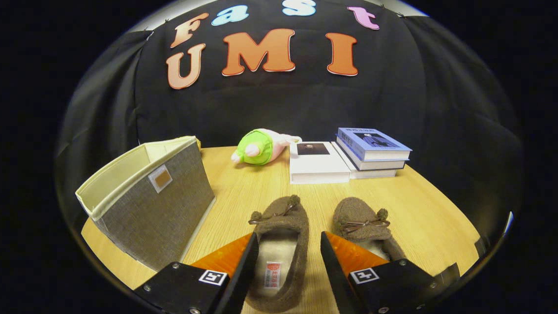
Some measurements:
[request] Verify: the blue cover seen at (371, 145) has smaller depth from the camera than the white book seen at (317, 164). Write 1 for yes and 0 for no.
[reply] 1
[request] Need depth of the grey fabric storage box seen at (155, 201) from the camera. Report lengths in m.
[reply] 0.166m
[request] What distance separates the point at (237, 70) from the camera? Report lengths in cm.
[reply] 68.3cm
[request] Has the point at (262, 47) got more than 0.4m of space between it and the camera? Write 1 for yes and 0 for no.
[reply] 1
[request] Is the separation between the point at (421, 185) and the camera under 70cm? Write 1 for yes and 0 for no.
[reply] 1
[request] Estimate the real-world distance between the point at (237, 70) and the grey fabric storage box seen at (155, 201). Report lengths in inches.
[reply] 30.1in
